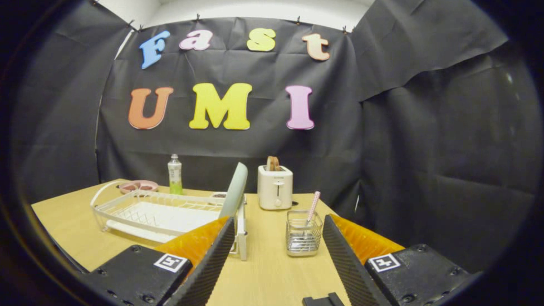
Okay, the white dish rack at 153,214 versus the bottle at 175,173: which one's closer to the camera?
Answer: the white dish rack
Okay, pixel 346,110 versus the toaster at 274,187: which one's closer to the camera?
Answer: the toaster at 274,187
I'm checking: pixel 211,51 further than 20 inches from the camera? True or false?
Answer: true
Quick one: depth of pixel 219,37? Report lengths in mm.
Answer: 908 millimeters
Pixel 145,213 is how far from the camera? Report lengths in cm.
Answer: 41.7 centimeters
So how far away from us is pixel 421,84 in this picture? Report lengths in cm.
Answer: 49.6 centimeters
